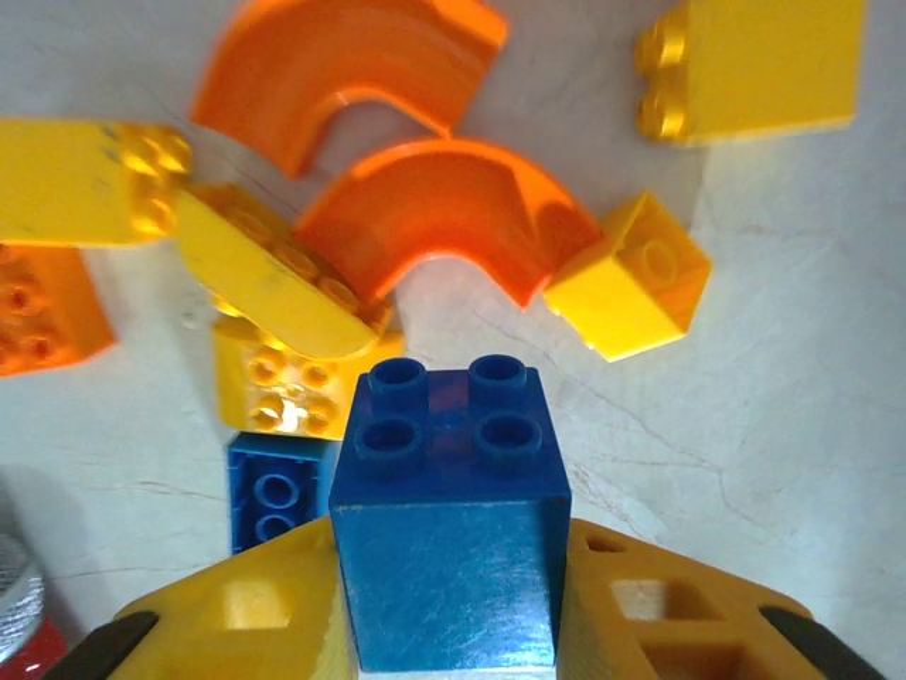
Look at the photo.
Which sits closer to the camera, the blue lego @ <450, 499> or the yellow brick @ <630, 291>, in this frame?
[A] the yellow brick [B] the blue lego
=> [B] the blue lego
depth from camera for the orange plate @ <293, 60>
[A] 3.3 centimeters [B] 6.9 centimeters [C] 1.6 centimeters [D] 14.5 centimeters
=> [D] 14.5 centimeters
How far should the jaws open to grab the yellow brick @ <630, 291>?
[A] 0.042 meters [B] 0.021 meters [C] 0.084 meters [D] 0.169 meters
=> [A] 0.042 meters
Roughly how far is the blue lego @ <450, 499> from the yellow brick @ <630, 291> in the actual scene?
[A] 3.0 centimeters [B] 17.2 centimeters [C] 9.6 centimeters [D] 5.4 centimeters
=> [C] 9.6 centimeters
